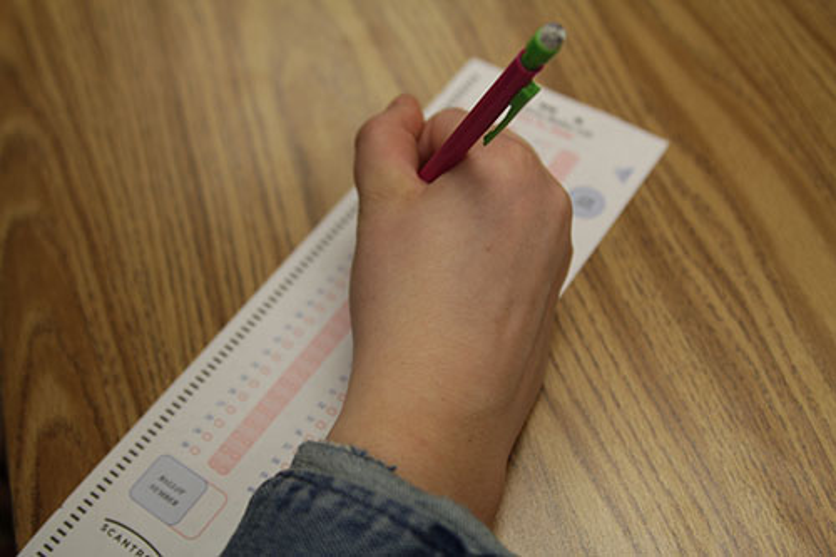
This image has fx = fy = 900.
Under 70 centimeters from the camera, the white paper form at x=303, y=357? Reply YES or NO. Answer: YES
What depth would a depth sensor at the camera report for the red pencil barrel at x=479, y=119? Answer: about 30 centimeters
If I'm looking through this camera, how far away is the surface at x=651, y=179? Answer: about 38 centimeters
